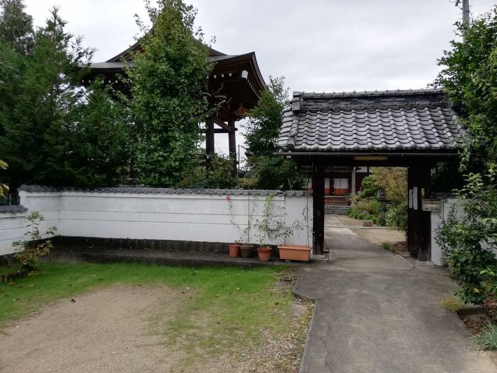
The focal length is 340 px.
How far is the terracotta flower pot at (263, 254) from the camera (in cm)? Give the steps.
Opposite edges: (264, 246), (264, 261)
Real size ~ 29.1 cm
Apparent size = 261 - 246 = 15 px
Depth = focal length * real size / apparent size = 340 * 29.1 / 15 = 659.6 cm
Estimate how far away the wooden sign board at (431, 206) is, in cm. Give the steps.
Opposite edges: (421, 205), (440, 205)
Real size ~ 33.8 cm
Apparent size = 440 - 421 = 19 px
Depth = focal length * real size / apparent size = 340 * 33.8 / 19 = 604.8 cm
